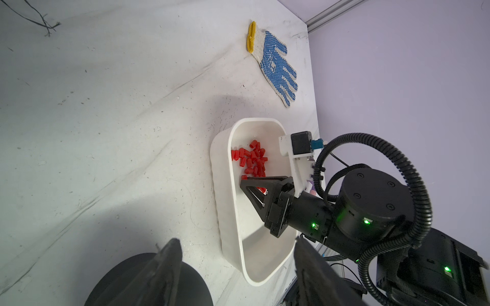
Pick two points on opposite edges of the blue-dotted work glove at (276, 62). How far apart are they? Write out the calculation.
Real size ≈ 21.3 cm
Endpoints: (251, 23), (295, 91)
Size in pixels = √((295 - 251)² + (91 - 23)²) = 81 px
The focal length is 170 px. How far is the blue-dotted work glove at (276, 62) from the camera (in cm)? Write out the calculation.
Distance from the camera = focal length · real size / size in pixels = 170 · 21.3 / 81 = 44.7 cm
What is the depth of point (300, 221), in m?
0.248
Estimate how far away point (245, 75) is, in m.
0.371
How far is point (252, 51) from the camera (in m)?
0.384
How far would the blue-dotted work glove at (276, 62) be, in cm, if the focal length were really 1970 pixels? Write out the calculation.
Distance from the camera = focal length · real size / size in pixels = 1970 · 21.3 / 81 = 518.0 cm
